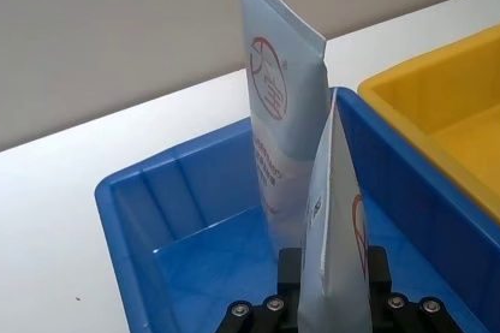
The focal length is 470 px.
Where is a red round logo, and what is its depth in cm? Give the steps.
Position in the image: (266, 72)
Opposite edges: (257, 38), (278, 119)
Span in the image = sqrt((278 - 257)^2 + (119 - 38)^2) = 84 px
True span: about 3.8 cm
Depth = focal length * true span / span in the image = 470 * 3.8 / 84 = 21.3 cm
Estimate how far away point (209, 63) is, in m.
0.473
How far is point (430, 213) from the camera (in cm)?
27.1
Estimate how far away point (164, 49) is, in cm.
44.4
